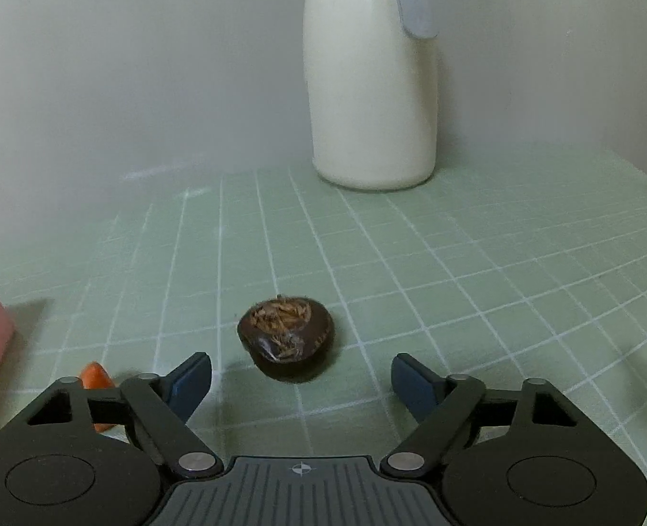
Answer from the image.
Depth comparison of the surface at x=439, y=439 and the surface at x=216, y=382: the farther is the surface at x=216, y=382.
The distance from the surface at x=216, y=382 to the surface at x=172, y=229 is 182 mm.
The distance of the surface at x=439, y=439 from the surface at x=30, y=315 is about 294 mm.
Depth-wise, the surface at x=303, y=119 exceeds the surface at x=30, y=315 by 192 mm.
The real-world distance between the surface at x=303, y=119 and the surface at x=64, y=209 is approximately 343 mm.
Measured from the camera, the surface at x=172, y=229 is 301 mm away.
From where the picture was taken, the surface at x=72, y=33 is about 275 mm away.
